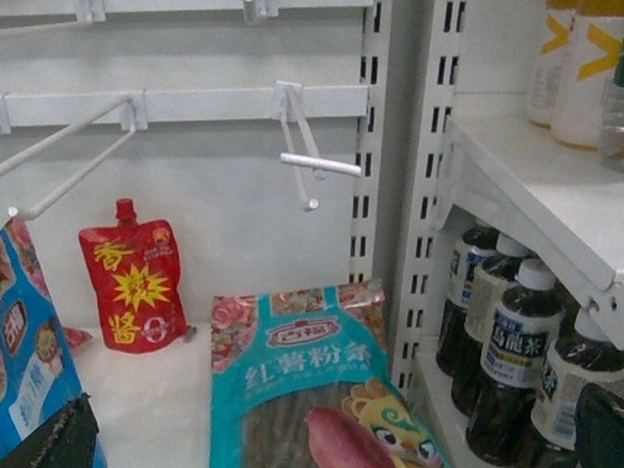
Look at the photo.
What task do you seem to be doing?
Possibly picking or stocking shelf goods

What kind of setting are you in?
White store-style shelving

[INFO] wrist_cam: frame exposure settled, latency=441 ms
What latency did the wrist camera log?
The wrist camera logged a latency of 441 ms.

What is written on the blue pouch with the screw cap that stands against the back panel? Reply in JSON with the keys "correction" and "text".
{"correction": "The pouch with the screw cap is red, not blue.", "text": "香菇酱"}

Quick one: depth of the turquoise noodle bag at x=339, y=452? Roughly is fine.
roughly 44 centimetres

